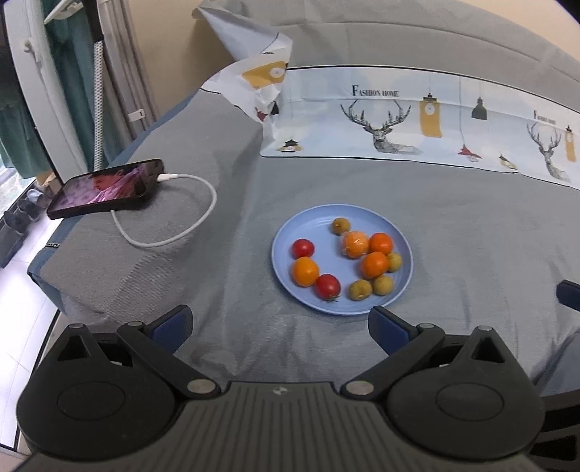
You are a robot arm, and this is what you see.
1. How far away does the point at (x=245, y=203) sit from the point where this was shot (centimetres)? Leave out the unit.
46.7
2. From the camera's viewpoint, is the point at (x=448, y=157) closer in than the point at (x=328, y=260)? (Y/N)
N
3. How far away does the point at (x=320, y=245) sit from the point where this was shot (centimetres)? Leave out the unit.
39.3
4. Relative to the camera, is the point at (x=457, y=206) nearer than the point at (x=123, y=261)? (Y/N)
N
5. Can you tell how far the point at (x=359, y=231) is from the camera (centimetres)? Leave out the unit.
36.9
